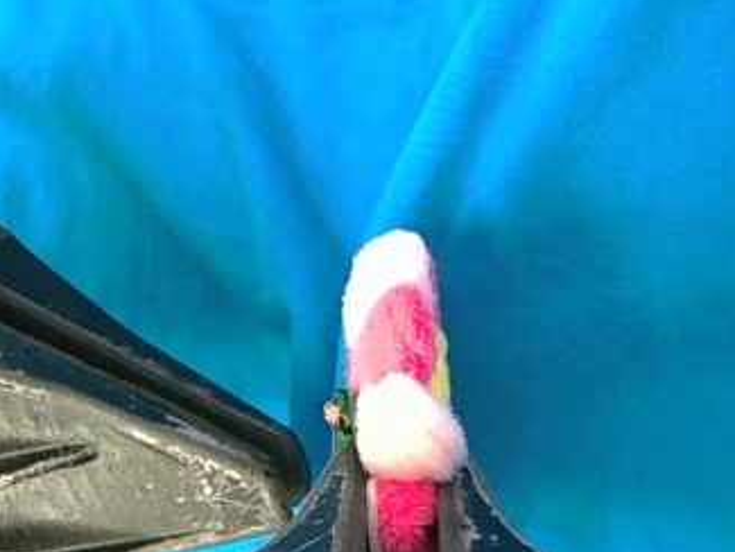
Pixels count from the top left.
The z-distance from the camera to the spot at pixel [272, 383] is 20.8 cm.
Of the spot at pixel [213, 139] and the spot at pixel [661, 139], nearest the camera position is the spot at pixel [661, 139].
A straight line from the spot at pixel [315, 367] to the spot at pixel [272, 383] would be 1.5 cm long.
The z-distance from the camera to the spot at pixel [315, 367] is 20.0 cm.
